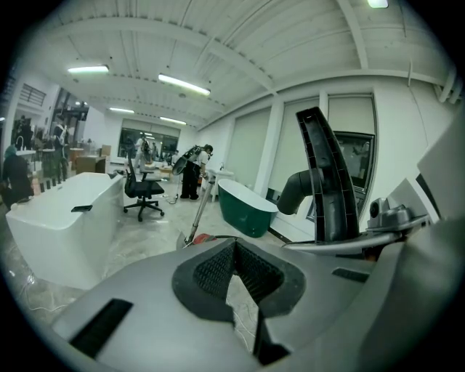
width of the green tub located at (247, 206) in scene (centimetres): 97.4
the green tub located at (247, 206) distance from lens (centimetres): 152.5
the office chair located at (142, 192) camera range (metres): 1.263
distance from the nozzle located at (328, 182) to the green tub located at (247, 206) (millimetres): 1446
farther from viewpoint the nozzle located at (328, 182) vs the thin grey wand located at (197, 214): thin grey wand
